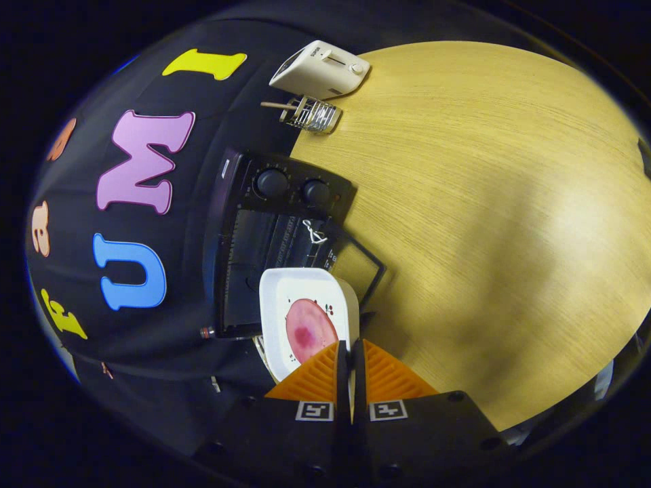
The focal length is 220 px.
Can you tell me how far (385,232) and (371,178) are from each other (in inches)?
3.87

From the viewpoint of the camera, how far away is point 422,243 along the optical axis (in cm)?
25.2

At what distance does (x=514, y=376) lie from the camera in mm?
132

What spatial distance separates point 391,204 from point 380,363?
0.24 m

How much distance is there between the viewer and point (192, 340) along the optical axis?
30.01 inches

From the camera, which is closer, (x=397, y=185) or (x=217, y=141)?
(x=397, y=185)

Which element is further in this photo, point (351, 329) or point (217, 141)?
point (217, 141)

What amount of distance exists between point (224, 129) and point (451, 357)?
801mm

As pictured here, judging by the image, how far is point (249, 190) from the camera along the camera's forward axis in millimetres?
250

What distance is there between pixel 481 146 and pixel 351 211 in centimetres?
22.4

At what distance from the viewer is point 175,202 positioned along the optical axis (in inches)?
22.23

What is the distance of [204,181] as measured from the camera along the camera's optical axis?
587 mm

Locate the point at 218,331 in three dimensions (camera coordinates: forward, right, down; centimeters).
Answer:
(32.5, -19.0, 16.9)

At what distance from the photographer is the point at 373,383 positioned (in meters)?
0.09

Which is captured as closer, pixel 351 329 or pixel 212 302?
pixel 351 329

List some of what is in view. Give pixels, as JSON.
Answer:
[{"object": "black toaster oven", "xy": [280, 230]}]

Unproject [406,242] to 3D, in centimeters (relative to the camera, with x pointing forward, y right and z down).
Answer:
(27.0, 10.3, -0.2)

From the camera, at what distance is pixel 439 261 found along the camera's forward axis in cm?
23.2
